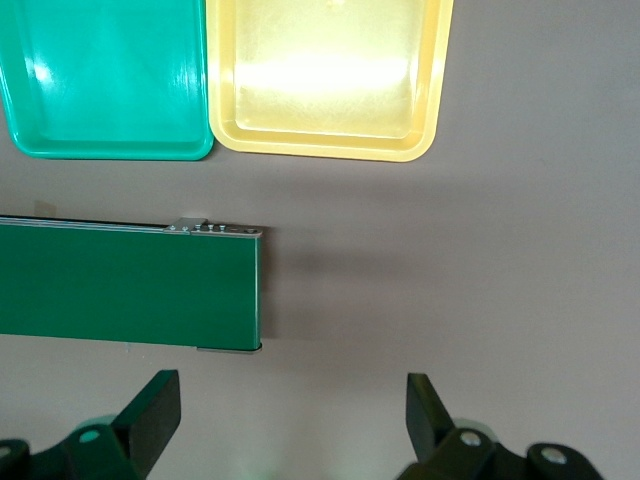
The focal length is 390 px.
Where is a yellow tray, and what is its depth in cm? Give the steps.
Location: (314, 77)
Edges: (209, 81), (441, 81)
Size in pixels = 441 - 209 = 232 px
True size ~ 26.4 cm
Depth = focal length * true size / size in pixels = 390 * 26.4 / 232 = 44.4 cm
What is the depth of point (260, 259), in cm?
46.9
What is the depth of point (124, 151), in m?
0.474
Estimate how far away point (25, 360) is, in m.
0.596
